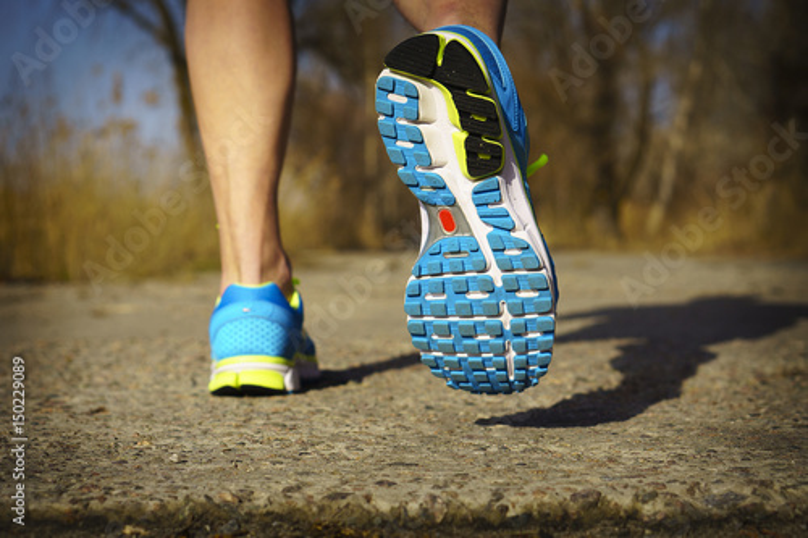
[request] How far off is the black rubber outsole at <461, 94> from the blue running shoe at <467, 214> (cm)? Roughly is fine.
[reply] 9
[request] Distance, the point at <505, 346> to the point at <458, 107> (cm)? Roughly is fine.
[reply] 18
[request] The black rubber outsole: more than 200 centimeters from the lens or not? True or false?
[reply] false
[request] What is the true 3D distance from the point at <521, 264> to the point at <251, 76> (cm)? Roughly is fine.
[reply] 34
